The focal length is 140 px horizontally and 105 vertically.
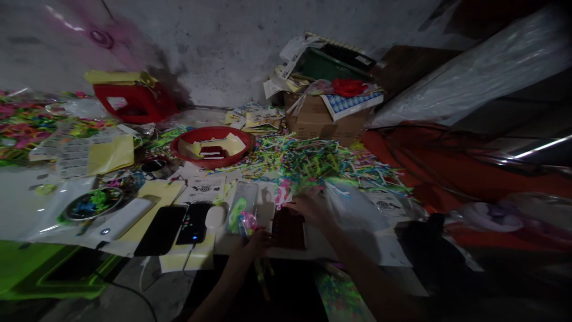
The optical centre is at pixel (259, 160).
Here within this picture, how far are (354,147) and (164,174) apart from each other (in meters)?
1.035

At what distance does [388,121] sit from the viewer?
934 mm

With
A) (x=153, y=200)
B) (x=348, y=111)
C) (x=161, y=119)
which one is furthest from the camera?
(x=161, y=119)

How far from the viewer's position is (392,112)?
880mm

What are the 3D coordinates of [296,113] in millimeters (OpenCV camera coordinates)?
(173, -294, 658)

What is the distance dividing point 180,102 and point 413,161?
1.636 metres

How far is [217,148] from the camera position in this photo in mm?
664

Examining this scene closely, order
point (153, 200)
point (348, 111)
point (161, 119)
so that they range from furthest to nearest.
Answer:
point (161, 119) → point (348, 111) → point (153, 200)

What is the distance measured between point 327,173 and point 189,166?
633mm

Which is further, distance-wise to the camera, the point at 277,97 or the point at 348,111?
the point at 277,97

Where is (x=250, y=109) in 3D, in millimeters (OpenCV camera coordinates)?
(-61, -421, 873)

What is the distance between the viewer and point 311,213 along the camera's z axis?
349 millimetres

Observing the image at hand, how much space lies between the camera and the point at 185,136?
2.168ft

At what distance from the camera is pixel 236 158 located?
0.617 m

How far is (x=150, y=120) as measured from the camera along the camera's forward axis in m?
0.860

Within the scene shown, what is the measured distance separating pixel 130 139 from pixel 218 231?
0.750 meters

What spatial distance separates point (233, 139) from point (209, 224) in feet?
1.699

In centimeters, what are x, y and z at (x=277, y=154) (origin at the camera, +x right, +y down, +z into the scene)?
(8.3, -4.0, 67.5)

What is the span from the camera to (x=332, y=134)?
721mm

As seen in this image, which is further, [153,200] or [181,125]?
[181,125]

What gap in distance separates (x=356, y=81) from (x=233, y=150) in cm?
60.9

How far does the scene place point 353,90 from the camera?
538 millimetres

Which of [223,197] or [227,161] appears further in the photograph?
[227,161]
